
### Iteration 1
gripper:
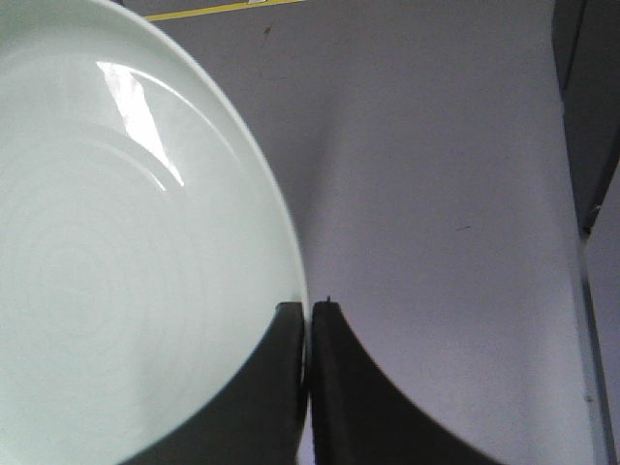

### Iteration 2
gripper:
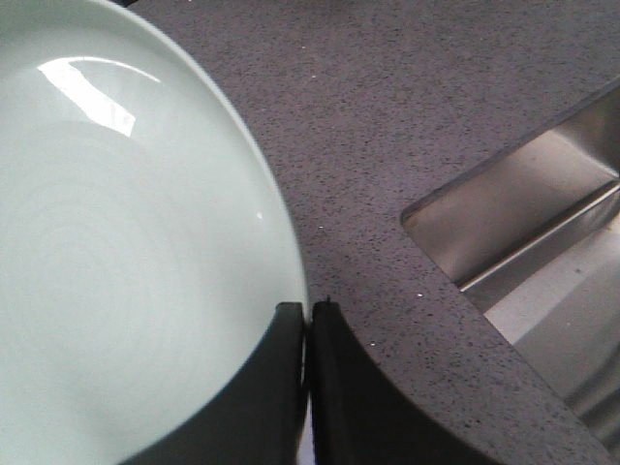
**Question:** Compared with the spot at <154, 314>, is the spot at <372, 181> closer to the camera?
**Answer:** no

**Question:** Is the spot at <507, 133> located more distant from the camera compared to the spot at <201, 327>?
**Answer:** yes

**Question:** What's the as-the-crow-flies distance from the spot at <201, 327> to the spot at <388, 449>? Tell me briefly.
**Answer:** About 100 millimetres, straight-line.

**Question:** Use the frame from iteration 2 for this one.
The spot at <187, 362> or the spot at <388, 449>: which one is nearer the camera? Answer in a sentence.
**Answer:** The spot at <388, 449> is nearer.

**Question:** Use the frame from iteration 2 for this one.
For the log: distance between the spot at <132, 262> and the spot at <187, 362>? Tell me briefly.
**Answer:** Roughly 37 millimetres in a straight line.

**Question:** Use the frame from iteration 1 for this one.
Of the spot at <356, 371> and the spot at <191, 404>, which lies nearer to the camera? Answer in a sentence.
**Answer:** The spot at <356, 371> sits closer.

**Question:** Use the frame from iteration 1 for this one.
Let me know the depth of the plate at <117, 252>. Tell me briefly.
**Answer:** 166 millimetres, roughly.

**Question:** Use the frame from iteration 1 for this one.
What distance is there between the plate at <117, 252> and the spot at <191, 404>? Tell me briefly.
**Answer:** 57 millimetres or so.

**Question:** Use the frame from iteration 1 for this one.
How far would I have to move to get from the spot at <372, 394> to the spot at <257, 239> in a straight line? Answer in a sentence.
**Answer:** I'd say 85 millimetres.

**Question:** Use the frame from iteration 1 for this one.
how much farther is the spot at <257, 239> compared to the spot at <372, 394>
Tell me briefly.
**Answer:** Something like 78 millimetres.

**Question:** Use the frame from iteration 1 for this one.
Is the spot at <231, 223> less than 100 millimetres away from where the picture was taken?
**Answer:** no

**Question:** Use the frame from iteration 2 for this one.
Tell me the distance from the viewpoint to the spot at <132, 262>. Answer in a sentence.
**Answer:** That's 157 millimetres.

